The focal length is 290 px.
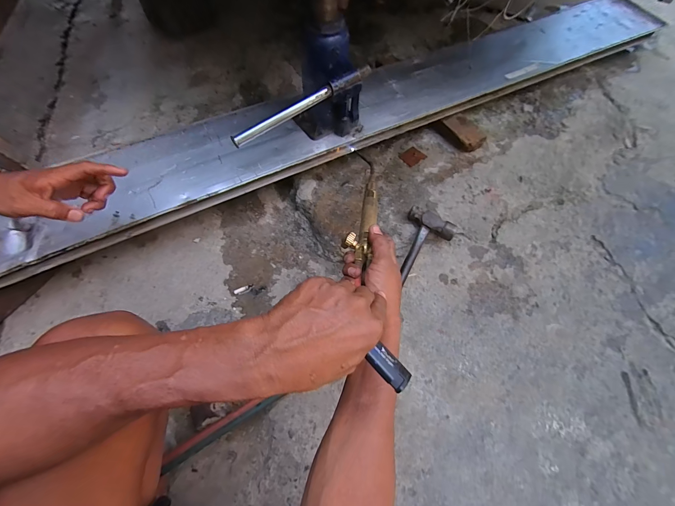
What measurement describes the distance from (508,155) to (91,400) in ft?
2.89

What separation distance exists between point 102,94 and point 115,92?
0.05 meters

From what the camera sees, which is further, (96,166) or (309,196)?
(309,196)

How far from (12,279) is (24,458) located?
502 mm

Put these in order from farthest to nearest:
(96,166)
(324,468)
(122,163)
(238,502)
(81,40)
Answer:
(81,40)
(122,163)
(238,502)
(96,166)
(324,468)

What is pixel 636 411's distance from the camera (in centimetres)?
52.0

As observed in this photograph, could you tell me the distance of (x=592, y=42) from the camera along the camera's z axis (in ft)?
2.83

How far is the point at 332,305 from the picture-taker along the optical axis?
23.7 cm

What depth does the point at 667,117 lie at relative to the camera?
0.85 meters

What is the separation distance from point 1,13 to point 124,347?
1.05 meters

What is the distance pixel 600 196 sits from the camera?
0.72m

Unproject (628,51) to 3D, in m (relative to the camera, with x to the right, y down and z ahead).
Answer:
(0.967, -0.670, 0.974)

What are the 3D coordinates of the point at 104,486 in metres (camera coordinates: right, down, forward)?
(-0.208, 0.209, 0.262)

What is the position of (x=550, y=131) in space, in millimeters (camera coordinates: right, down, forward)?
(571, -326, 786)

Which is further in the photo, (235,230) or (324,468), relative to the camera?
(235,230)

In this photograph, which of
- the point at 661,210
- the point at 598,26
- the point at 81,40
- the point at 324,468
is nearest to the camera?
the point at 324,468

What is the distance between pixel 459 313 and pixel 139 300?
680mm

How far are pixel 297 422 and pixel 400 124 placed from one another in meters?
0.67

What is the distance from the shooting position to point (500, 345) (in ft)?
1.88

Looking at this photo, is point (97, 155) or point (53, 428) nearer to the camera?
point (53, 428)

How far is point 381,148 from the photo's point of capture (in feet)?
2.54

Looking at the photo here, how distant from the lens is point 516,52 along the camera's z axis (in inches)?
33.61

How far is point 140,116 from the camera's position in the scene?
2.920 ft
